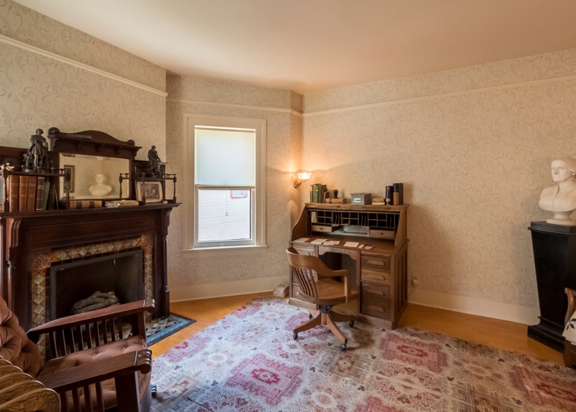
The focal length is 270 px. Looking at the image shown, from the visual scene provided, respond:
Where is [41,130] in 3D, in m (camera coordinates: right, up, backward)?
(-1.80, 0.55, -1.98)

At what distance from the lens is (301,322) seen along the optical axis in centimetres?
280

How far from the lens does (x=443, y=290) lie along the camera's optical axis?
3.16 metres

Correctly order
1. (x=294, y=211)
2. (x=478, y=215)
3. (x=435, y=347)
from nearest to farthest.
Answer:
(x=435, y=347)
(x=478, y=215)
(x=294, y=211)

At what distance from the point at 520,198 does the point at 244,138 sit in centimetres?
313

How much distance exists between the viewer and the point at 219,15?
6.88 feet

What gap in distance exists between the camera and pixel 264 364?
213 cm

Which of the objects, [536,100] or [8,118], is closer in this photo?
[8,118]

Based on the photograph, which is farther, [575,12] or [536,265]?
[536,265]

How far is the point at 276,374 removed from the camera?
202cm

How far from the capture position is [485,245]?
9.67 ft

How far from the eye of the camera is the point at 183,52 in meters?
2.67

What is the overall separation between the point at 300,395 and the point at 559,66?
3.69 metres

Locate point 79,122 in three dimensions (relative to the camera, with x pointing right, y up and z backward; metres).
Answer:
(-1.83, 0.73, -2.39)

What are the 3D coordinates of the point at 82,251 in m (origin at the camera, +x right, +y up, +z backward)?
(-1.76, -0.39, -2.32)

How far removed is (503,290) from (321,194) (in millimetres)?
2231

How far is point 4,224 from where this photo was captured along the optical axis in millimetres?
1827

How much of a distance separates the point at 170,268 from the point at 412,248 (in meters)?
2.93

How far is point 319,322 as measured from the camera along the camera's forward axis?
8.36ft

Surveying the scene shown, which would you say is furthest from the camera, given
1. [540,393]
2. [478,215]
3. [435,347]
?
[478,215]

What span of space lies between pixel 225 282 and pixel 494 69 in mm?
3871

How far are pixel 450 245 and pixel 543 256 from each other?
800 mm

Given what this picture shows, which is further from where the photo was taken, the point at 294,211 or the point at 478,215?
the point at 294,211
